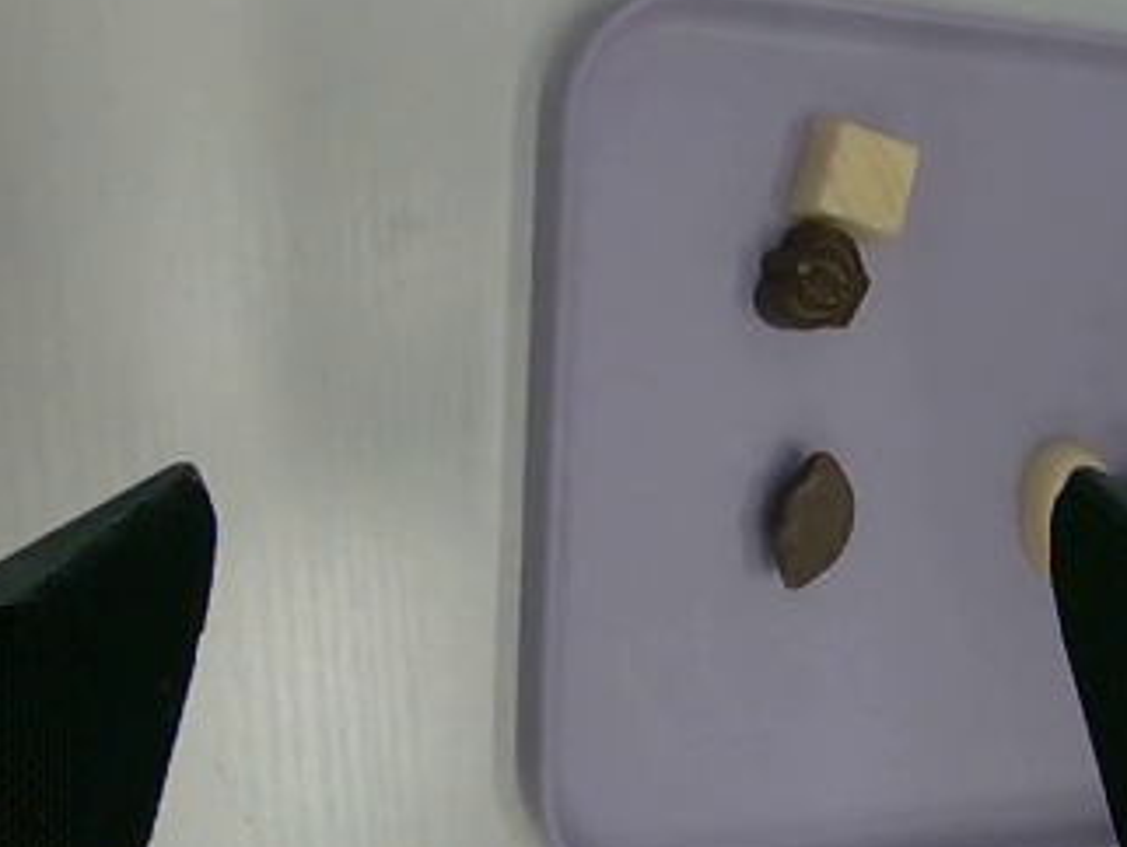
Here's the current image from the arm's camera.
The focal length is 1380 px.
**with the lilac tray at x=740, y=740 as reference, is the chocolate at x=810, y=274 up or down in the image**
up

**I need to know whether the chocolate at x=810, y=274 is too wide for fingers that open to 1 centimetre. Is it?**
yes

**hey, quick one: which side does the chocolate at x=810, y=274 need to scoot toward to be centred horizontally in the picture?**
left

